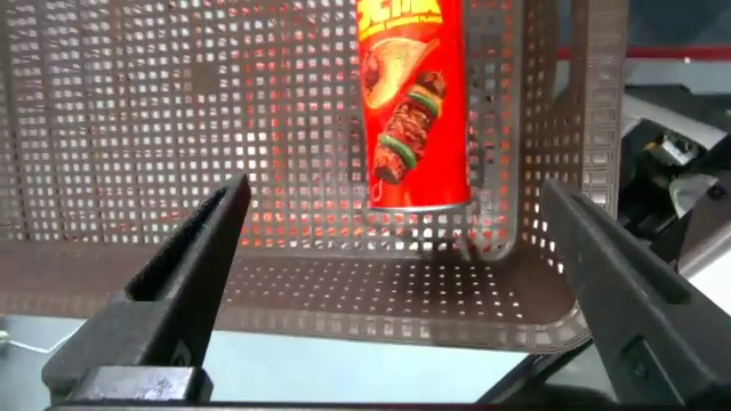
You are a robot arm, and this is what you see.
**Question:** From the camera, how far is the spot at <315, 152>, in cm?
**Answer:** 30.1 cm

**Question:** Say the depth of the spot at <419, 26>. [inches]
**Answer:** 8.5 in

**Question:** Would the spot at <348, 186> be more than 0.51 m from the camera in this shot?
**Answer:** no

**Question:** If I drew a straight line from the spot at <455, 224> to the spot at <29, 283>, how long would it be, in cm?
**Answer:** 32.7 cm

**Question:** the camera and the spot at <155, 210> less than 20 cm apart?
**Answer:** no

